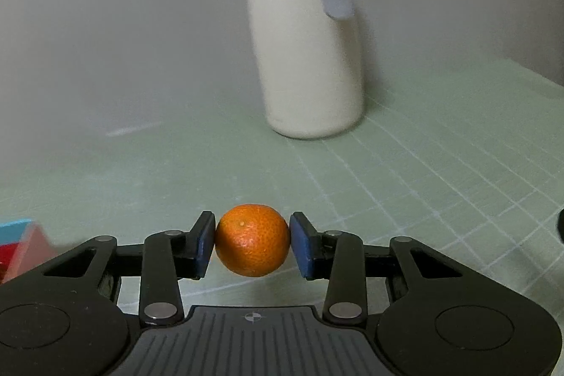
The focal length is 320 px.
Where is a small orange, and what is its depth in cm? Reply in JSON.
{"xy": [252, 240], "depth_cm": 13.5}
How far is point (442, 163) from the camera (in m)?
0.277
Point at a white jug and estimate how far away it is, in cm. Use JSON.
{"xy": [304, 33], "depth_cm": 30.9}
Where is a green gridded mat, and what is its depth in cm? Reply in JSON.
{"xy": [443, 173], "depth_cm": 26.5}
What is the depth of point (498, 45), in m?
0.497
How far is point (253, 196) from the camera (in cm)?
30.0
